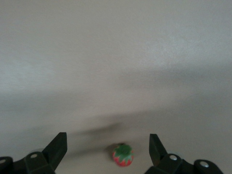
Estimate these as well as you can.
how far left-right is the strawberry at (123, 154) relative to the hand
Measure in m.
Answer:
Right: 0.019m.
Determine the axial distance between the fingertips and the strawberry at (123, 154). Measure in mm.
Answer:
About 37mm.
